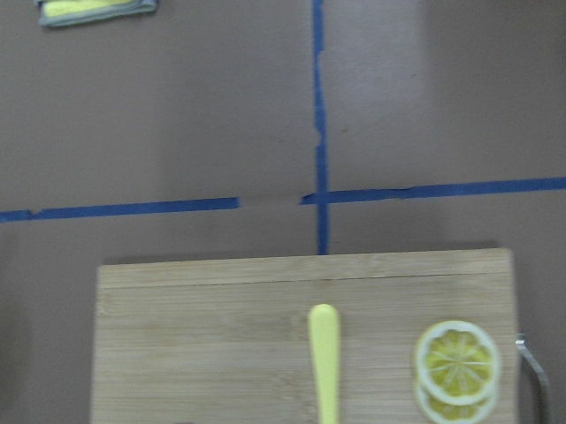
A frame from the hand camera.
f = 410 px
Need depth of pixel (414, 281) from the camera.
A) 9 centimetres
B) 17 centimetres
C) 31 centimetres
C
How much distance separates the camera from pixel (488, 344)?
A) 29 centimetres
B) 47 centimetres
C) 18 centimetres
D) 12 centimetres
A
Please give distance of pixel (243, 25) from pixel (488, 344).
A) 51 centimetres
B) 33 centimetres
B
